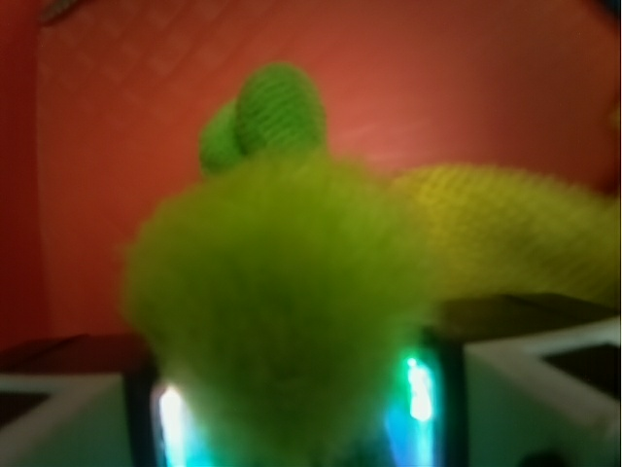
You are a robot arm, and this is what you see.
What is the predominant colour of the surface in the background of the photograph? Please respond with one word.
Red
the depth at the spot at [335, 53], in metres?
0.089
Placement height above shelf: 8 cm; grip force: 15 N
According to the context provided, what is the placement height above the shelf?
The placement height above the shelf is 8 cm.
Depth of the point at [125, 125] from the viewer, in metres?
0.090
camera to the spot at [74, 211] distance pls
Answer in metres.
0.091
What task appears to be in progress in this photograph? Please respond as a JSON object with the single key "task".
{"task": "grasping a soft object"}
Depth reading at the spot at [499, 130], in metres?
0.088
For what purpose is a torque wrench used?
A torque wrench is used to tighten a fastener to a specified torque.
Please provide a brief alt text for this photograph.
Fuzzy green object between gripper jaws
